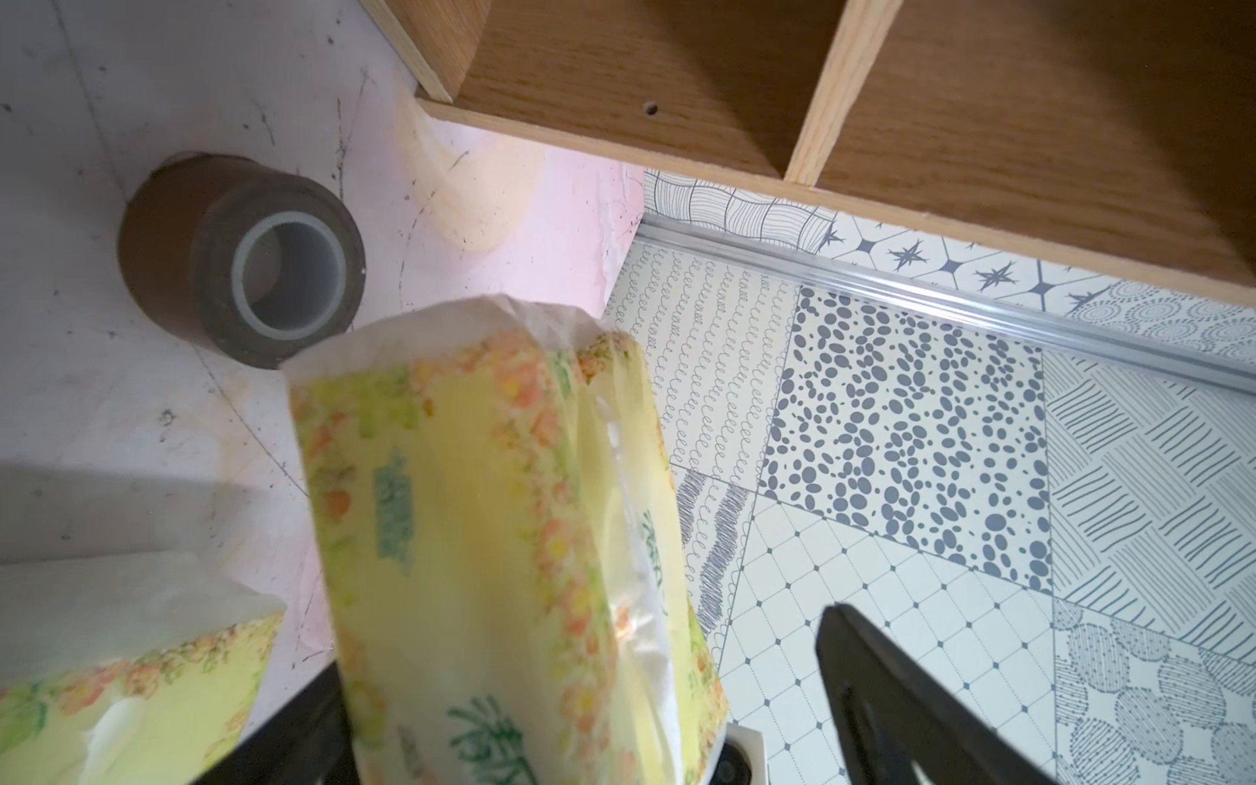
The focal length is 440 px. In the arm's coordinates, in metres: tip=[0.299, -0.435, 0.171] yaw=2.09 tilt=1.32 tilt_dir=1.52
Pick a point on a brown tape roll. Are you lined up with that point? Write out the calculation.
Brown tape roll: at (237, 259)
Spot straight below the gripper: (75, 436)
Error right in the image ≈ 0.050 m
Error up in the image ≈ 0.021 m
Image right, in the arm's axes = (cos(yaw), sin(yaw)) = (cos(2.09), sin(2.09)) = (-0.496, 0.868)
Image up, in the arm's axes = (-sin(yaw), cos(yaw)) = (-0.868, -0.496)
Move = error right × image right + error up × image up = 0.050 × (-0.496, 0.868) + 0.021 × (-0.868, -0.496) = (-0.043, 0.033) m
Target = tip + move = (0.299, -0.435) + (-0.043, 0.033) = (0.256, -0.402) m
Length of the move = √((-0.043)² + 0.033²) = 0.054 m
Lined up (within 0.02 m)? 0.054 ≥ 0.02, so no
